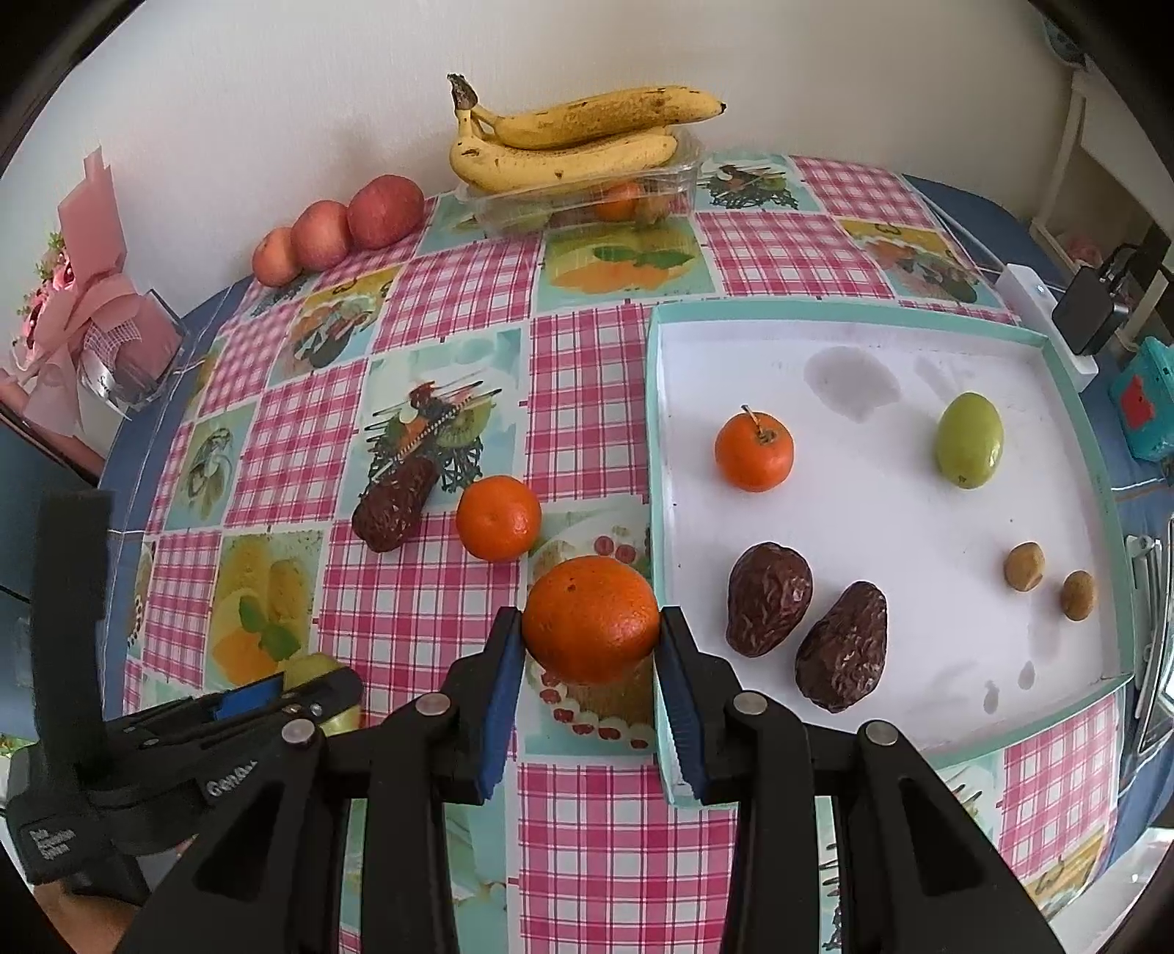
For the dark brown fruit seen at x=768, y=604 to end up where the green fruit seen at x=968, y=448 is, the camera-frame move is 111 millimetres to the right, 63 millimetres up and 2 millimetres back.
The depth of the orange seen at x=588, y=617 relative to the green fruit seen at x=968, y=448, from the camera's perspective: closer.
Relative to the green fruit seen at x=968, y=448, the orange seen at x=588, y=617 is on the left in the image.
